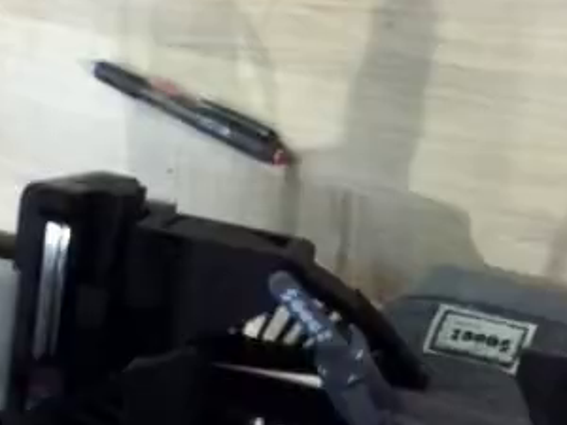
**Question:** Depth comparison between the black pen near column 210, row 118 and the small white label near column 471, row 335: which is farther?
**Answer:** black pen

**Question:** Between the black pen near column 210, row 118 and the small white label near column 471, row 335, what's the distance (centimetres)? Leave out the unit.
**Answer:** 17.7

